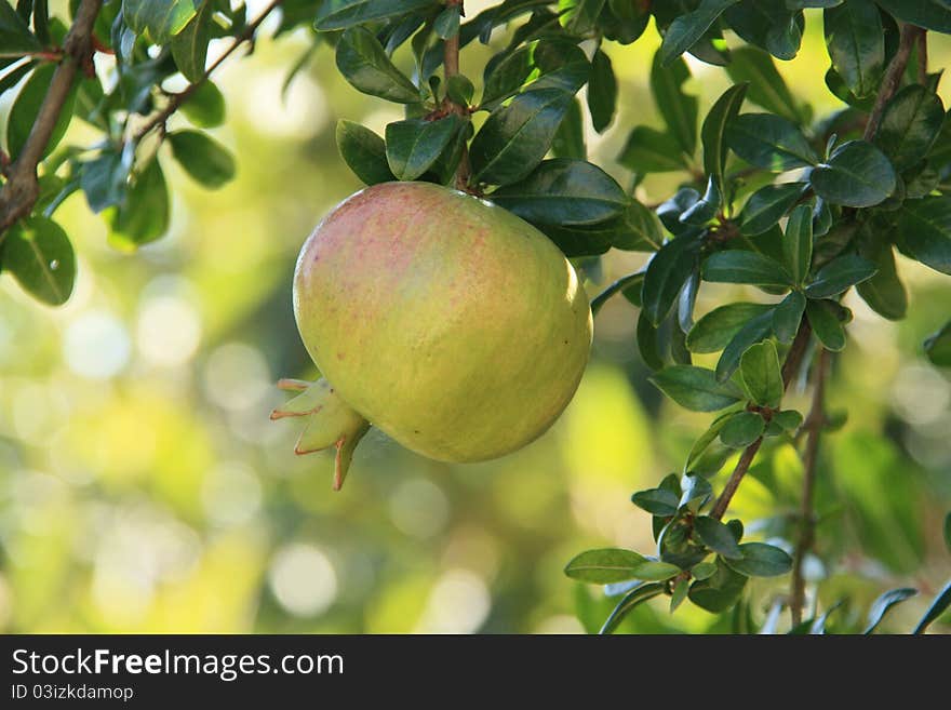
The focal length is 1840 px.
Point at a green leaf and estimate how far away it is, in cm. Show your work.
Location: (564, 195)
Edges: (490, 196), (626, 195)
Apparent size = √((626 - 490)² + (196 - 195)²) = 136 px
Physical size ≈ 3.4 cm
Distance from the camera = focal length · physical size / apparent size = 1840 · 3.4 / 136 = 46.0 cm
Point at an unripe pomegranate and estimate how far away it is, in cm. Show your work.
Location: (434, 325)
Edges: (294, 304), (588, 349)
Apparent size = √((588 - 294)² + (349 - 304)²) = 297 px
Physical size ≈ 7.0 cm
Distance from the camera = focal length · physical size / apparent size = 1840 · 7.0 / 297 = 43.4 cm
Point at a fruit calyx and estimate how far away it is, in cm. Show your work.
Location: (323, 422)
Edges: (291, 379), (351, 459)
Apparent size = √((351 - 291)² + (459 - 379)²) = 100 px
Physical size ≈ 2.5 cm
Distance from the camera = focal length · physical size / apparent size = 1840 · 2.5 / 100 = 46.0 cm
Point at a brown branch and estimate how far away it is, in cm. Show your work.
Location: (808, 489)
Edges: (793, 625), (824, 348)
Apparent size = √((824 - 793)² + (625 - 348)²) = 279 px
Physical size ≈ 8.9 cm
Distance from the camera = focal length · physical size / apparent size = 1840 · 8.9 / 279 = 58.7 cm
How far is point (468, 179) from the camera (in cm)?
46.6
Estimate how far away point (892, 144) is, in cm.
45.9
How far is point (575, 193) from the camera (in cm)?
45.2
